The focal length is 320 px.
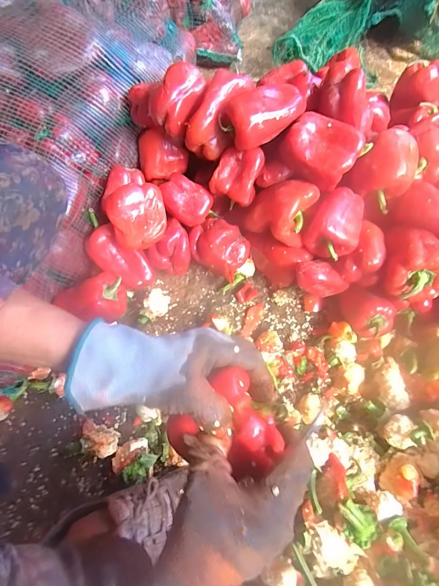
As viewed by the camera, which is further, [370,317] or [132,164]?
[132,164]

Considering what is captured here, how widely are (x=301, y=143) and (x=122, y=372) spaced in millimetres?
343

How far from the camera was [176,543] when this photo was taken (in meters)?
0.21

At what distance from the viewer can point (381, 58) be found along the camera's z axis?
0.63m

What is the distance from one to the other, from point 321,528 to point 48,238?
441mm

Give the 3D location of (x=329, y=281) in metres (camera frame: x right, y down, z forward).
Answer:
(0.158, -0.017, 0.460)

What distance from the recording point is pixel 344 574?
0.34m

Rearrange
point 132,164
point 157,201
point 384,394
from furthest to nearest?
point 132,164 → point 157,201 → point 384,394

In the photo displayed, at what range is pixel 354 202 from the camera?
429mm

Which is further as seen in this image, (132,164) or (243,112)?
(132,164)

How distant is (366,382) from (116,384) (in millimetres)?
363

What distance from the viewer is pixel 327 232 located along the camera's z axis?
425 mm

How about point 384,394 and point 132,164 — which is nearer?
point 384,394

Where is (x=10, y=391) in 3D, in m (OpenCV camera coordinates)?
(-0.277, 0.131, 0.423)

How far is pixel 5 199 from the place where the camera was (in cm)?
30.8

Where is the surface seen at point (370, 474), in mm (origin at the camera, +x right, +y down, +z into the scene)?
(180, 217, 382)

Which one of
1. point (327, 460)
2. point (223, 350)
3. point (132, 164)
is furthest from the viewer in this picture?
point (132, 164)

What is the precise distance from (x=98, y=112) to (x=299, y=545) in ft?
2.02

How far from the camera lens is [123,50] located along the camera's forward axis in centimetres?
45.3

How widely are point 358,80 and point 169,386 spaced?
389 mm

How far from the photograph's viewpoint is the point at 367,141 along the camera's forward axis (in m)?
0.40

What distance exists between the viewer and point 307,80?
40.2cm

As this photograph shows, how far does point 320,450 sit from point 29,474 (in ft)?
1.23
